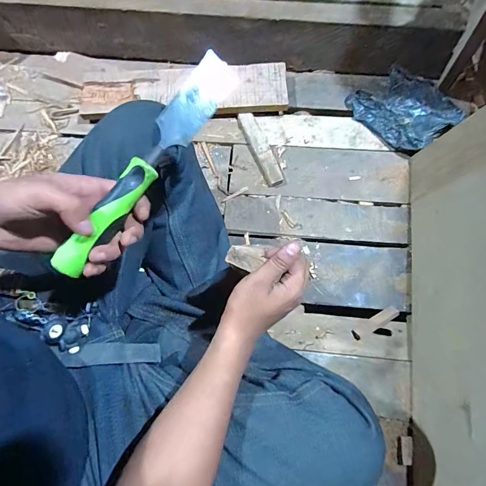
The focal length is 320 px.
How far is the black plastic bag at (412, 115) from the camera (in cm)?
74.7
